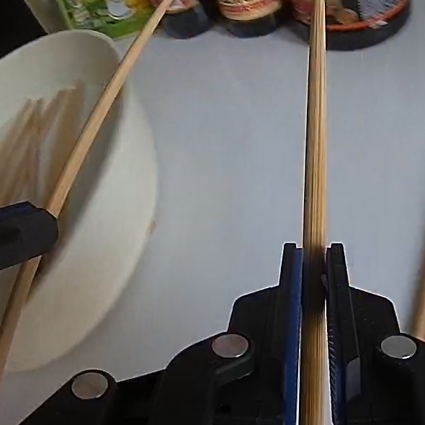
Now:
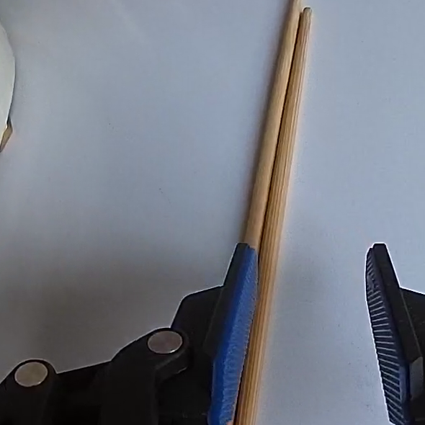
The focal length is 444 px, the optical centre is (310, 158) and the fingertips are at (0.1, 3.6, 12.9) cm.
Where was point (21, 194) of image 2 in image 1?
[160, 292]
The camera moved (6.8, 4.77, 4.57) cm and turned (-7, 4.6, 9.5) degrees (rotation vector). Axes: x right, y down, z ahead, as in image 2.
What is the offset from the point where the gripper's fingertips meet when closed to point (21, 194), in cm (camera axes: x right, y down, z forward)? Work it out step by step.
Match in image 1: (160, 292)
Lens distortion: too large to triangulate
Depth: about 21.3 cm
Right of the camera: about -16.4 cm
Down from the camera: about 2.1 cm
From the fingertips = (right, down, depth) - fingertips = (-16.4, 2.1, 21.3) - (0.1, 3.6, 12.9) = (-16.5, -1.5, 8.4) cm
Between the fingers? no
